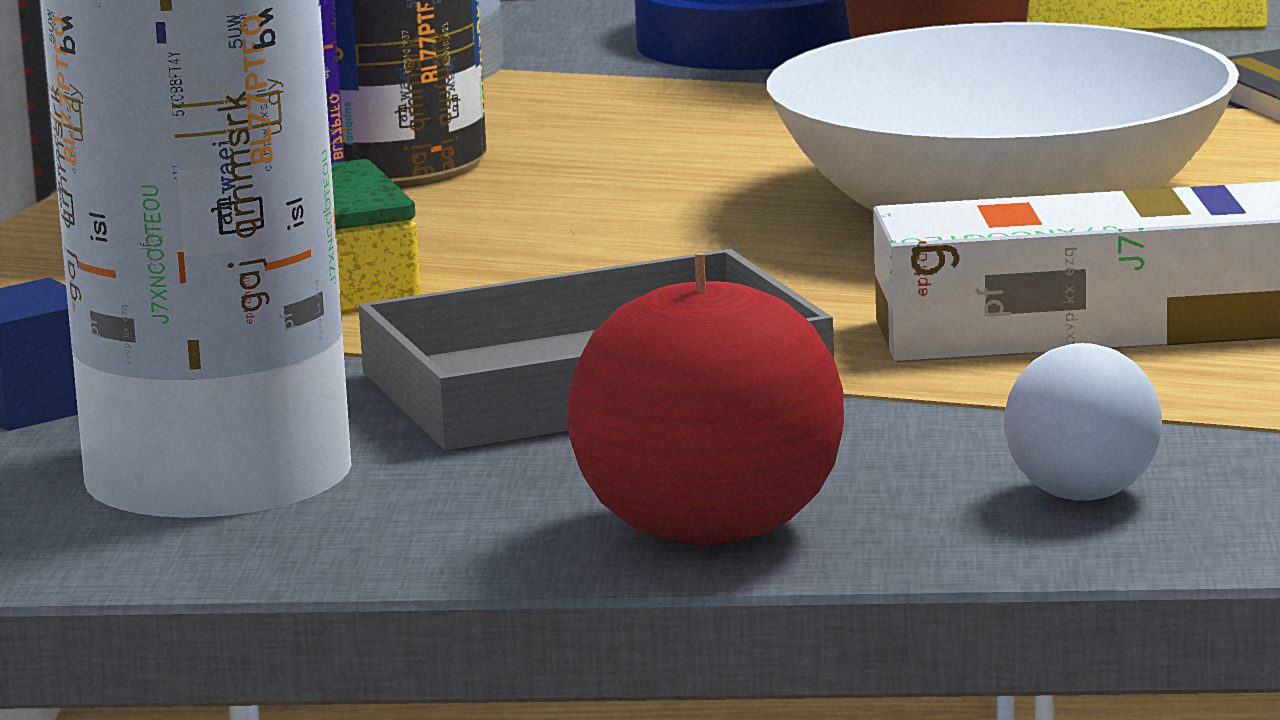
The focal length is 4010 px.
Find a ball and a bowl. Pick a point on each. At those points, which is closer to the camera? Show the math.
Ball: at (1083, 422), depth ≈ 106.5 cm
Bowl: at (1001, 100), depth ≈ 140.9 cm
Compare the depths: 106.5 < 140.9
Closer: ball
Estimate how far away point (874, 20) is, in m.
1.489
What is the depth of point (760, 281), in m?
1.224
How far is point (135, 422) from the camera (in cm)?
110.3
